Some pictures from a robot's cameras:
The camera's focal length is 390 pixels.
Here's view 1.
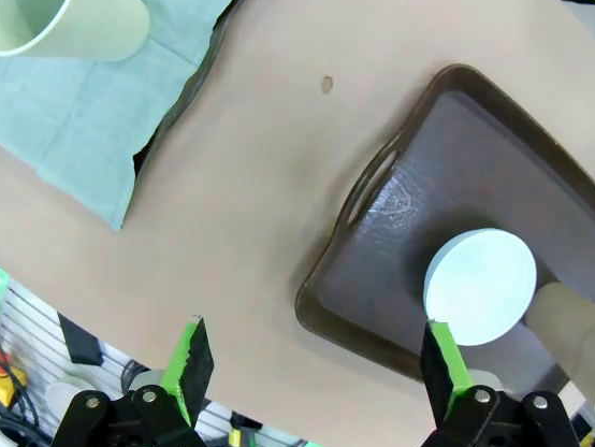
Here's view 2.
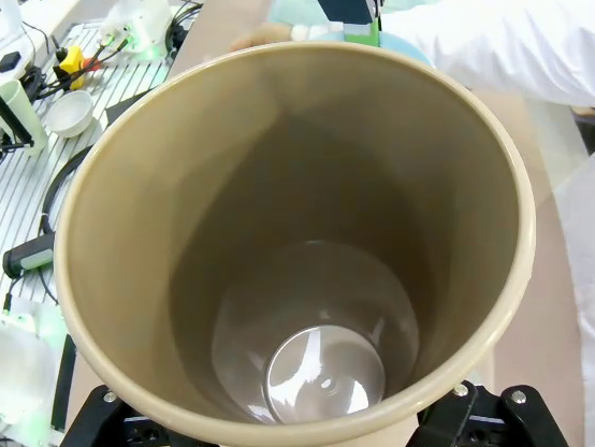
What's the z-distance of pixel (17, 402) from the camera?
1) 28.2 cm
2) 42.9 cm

2)

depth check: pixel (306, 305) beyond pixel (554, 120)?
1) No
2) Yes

1)

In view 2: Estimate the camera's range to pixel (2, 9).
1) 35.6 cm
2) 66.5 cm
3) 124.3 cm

2)

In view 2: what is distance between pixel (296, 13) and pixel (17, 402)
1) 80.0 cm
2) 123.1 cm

1)

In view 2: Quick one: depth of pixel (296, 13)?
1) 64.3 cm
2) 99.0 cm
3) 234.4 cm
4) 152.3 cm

1)

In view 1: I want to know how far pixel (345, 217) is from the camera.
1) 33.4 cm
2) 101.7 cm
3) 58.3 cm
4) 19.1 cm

1)

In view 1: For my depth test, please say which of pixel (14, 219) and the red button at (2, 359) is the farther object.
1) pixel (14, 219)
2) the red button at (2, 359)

2)

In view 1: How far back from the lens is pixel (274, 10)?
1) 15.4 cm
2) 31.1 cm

2)

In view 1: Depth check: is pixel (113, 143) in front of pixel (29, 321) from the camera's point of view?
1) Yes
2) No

1)

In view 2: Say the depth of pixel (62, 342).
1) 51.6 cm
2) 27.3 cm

1)

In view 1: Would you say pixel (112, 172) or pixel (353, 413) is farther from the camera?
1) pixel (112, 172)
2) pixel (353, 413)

2)

